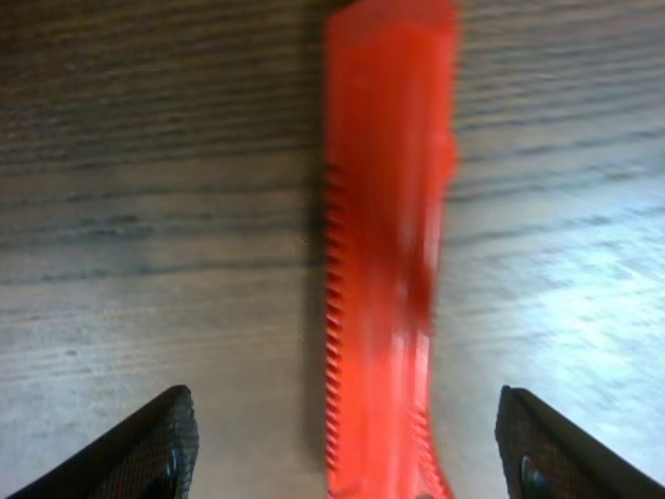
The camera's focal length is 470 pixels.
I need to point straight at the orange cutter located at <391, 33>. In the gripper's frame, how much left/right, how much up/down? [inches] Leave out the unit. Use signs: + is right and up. 0.3, 2.7
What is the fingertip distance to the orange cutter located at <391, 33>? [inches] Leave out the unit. 2.9
